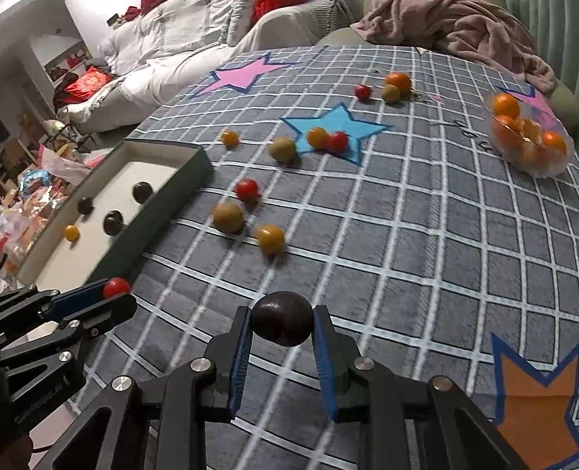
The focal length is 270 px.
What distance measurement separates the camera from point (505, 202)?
182 mm

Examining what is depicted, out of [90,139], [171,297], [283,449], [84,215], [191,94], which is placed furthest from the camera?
[90,139]

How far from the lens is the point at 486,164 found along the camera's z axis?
0.214m

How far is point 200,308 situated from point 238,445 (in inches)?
4.07

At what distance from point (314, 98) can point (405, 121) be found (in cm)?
13.4

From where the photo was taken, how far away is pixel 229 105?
1.276 feet

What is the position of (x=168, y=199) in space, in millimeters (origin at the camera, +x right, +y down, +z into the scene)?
(-118, -35, 240)

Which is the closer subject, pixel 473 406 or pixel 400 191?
pixel 473 406

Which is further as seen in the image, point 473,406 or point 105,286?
point 105,286

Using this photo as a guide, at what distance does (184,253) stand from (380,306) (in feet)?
0.543

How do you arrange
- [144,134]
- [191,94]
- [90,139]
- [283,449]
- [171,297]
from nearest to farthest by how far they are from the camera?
[283,449] < [171,297] < [144,134] < [191,94] < [90,139]

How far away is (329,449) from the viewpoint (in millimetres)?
114

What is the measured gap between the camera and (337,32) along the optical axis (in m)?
0.749

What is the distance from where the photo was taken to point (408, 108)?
28.9 cm

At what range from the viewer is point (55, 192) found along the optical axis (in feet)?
1.963

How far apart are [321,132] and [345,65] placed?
269 millimetres

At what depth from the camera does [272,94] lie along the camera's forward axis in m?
0.374

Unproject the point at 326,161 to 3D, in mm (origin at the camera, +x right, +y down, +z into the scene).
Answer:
(36, -71, 251)

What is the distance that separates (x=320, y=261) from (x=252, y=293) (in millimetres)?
54

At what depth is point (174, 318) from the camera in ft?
0.607

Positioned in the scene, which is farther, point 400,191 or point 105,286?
point 400,191

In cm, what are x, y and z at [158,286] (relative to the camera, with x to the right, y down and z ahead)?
(-11.3, 4.3, 20.6)

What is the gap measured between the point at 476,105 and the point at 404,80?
0.118 meters
